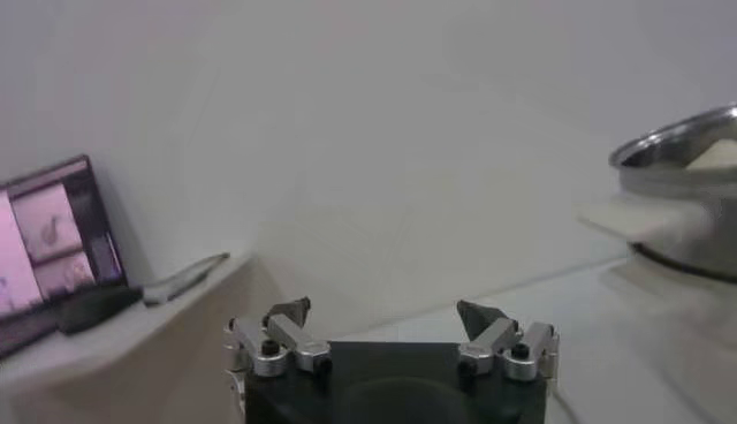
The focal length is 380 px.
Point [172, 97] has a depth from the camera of 64.8 centimetres.
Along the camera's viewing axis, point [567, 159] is 59.0 centimetres out.
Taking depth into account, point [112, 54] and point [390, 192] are 53.5 centimetres apart.
